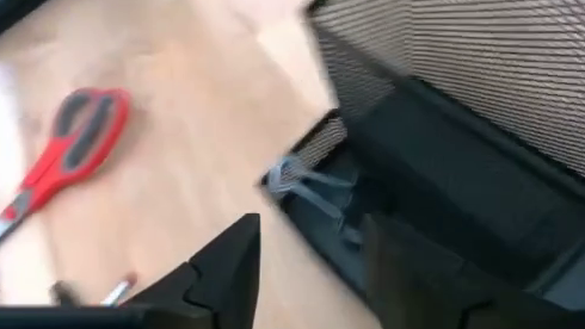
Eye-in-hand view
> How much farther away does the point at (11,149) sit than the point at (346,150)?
about 89 millimeters
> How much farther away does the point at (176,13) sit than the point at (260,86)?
about 53 millimeters
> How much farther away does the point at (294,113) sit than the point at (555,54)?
about 112 millimeters
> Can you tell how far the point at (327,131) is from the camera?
about 187 millimeters
